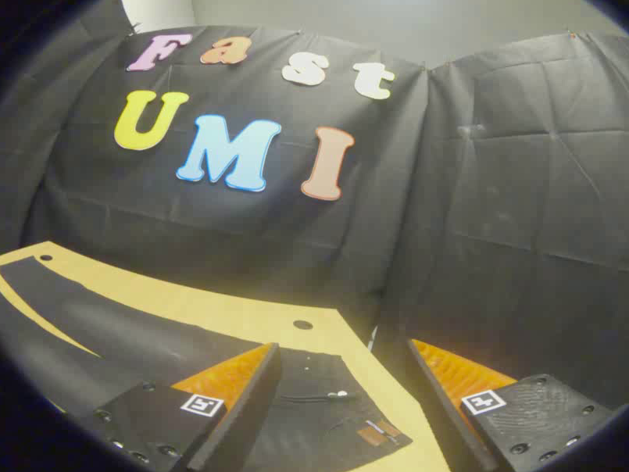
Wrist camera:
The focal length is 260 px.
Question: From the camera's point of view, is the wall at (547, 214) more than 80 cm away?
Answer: No

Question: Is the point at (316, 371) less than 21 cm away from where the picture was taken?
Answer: No

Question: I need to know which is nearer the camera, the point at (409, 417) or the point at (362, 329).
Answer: The point at (409, 417)

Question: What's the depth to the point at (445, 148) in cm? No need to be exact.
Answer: 83 cm

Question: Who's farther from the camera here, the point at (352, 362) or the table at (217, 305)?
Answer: The table at (217, 305)

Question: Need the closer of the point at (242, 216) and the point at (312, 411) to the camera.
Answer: The point at (312, 411)

